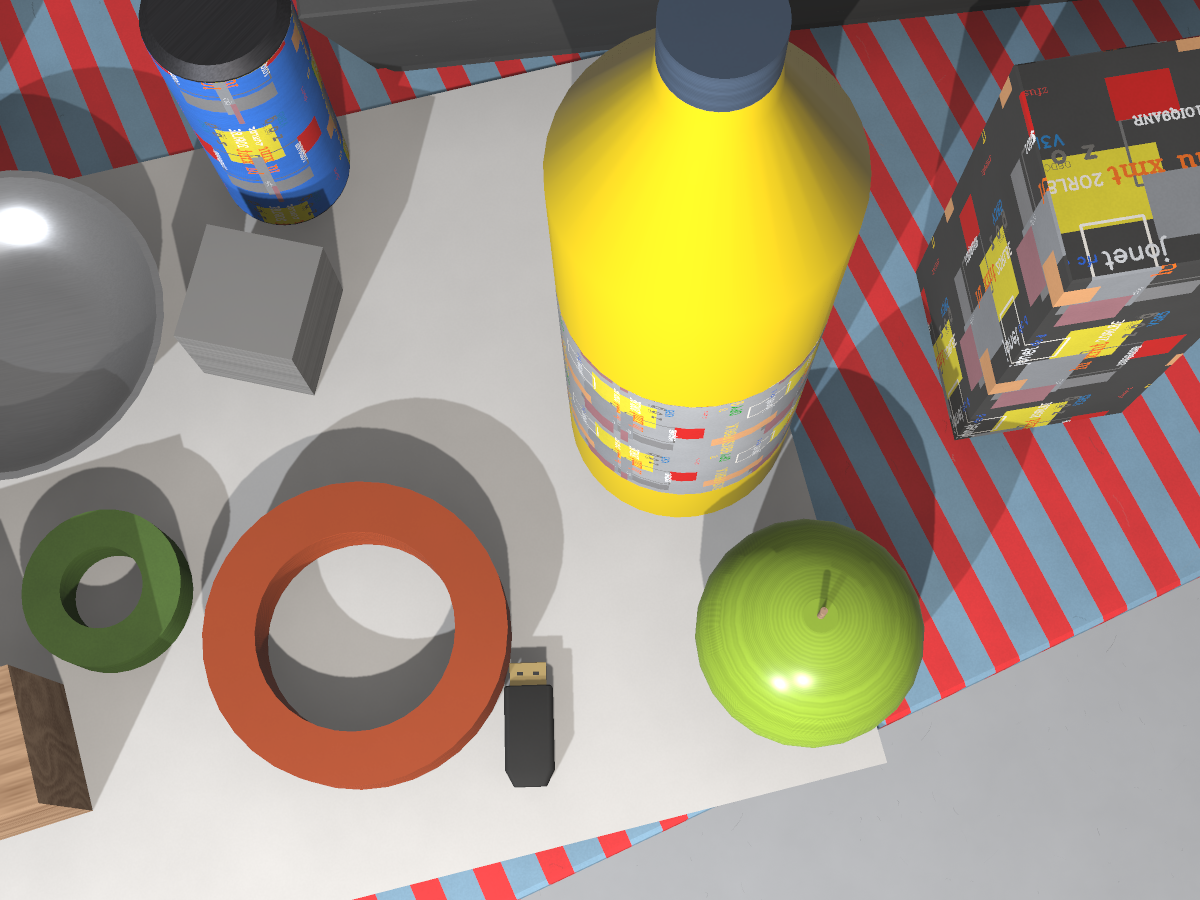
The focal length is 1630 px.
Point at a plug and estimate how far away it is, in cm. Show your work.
Pixel: (529, 726)
Endpoints: (527, 662), (530, 786)
Span in pixels = √((530 - 527)² + (786 - 662)²) = 124 px
Actual span ≈ 4.7 cm
Depth = focal length · actual span / span in pixels = 1630 · 4.7 / 124 = 61.8 cm
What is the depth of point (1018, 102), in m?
0.507
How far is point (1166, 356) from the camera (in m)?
0.586
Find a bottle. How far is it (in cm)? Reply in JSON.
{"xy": [698, 247], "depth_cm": 40.7}
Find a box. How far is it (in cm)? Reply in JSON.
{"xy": [1071, 241], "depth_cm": 48.9}
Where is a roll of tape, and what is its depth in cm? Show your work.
Pixel: (64, 575)
Endpoints: (38, 546), (176, 638)
Span in pixels = √((176 - 38)² + (638 - 546)²) = 166 px
Actual span ≈ 6.4 cm
Depth = focal length · actual span / span in pixels = 1630 · 6.4 / 166 = 62.8 cm
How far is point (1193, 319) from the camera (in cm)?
54.5
